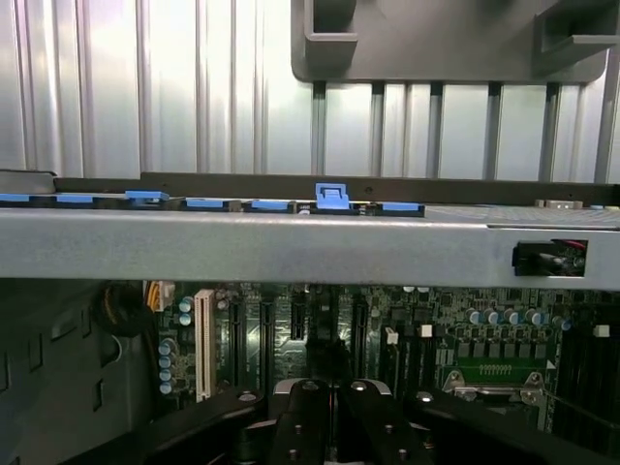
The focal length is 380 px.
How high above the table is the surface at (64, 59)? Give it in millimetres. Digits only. 0
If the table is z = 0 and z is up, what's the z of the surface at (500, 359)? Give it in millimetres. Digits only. 22
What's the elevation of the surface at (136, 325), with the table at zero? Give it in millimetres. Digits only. 67
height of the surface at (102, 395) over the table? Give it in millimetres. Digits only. 70
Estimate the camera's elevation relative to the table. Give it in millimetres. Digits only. 264
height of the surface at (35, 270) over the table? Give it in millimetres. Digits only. 167
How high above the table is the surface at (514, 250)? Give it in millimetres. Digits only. 168
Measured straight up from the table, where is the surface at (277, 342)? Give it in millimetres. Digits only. 19
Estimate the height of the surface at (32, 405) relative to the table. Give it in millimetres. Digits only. 120
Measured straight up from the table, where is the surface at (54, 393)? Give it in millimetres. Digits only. 107
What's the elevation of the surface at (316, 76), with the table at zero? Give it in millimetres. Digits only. 0
